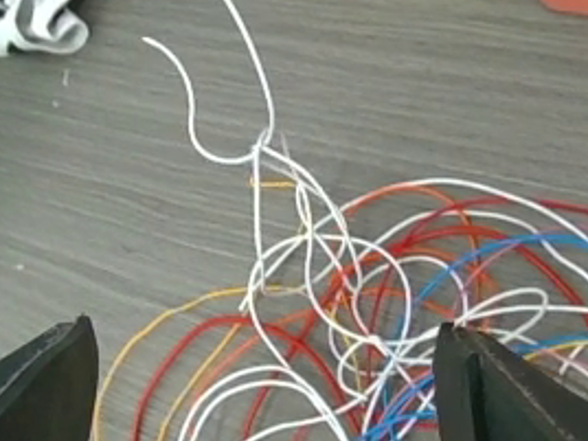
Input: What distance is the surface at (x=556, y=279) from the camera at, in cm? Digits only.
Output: 35.3
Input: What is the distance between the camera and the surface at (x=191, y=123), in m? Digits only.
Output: 0.468
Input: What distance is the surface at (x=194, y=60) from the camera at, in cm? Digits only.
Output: 48.2
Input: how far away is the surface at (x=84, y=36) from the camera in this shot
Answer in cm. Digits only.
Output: 52.2
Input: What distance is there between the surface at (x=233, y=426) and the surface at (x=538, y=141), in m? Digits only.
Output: 0.190
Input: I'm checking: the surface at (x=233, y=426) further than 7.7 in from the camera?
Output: Yep.
